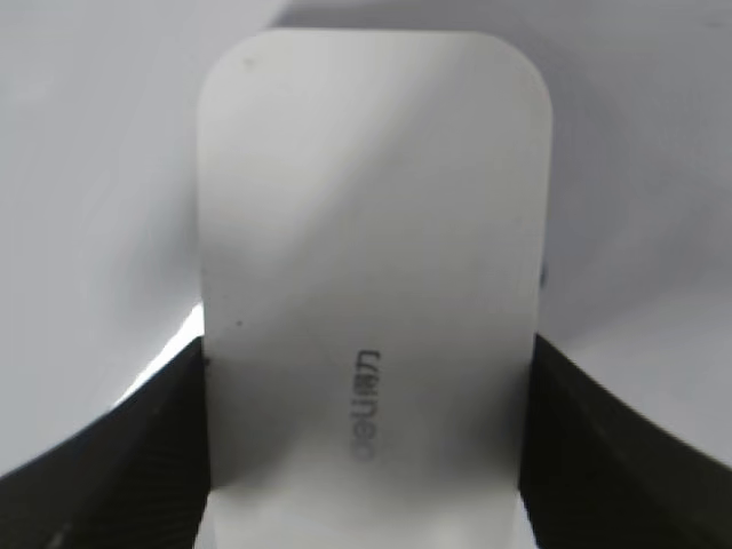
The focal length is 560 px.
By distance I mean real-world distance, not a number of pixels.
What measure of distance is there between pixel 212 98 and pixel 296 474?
75mm

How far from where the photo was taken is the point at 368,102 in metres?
0.099

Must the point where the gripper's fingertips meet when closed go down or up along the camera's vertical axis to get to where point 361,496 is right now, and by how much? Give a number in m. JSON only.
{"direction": "down", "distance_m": 0.024}

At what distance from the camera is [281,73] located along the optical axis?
9.9 cm

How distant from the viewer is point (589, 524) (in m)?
0.078

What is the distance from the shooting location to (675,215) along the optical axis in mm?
130

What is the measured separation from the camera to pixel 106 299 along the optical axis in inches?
5.59

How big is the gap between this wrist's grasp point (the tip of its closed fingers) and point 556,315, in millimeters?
51

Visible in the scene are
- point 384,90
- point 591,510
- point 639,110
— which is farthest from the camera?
point 639,110

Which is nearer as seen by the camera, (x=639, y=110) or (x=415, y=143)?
(x=415, y=143)

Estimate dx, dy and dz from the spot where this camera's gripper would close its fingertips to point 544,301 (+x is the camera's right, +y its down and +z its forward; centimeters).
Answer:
(4.4, -1.4, 1.6)

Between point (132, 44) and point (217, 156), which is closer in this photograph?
point (217, 156)

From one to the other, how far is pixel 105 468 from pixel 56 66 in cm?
9.9

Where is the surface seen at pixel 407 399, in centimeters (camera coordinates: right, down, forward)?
(0.8, 2.9, 11.0)

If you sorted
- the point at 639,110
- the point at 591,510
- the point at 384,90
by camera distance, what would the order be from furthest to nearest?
the point at 639,110, the point at 384,90, the point at 591,510

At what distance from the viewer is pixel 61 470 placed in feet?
0.238

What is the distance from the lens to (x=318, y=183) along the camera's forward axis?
0.103 m

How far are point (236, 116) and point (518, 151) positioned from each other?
5.1 cm

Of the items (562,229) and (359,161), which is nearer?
(359,161)

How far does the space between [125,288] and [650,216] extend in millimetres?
128

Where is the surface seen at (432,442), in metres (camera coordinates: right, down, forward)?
(0.013, 0.037, 0.112)

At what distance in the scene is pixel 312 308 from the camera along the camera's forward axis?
10.7 centimetres

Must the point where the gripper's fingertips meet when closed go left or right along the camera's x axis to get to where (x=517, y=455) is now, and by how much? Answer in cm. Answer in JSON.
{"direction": "right", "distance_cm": 2.9}

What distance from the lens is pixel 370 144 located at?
0.332 feet

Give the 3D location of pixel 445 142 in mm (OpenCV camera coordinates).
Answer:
(14, -20, 100)

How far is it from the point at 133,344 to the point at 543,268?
10.5 cm

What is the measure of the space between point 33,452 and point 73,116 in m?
0.092
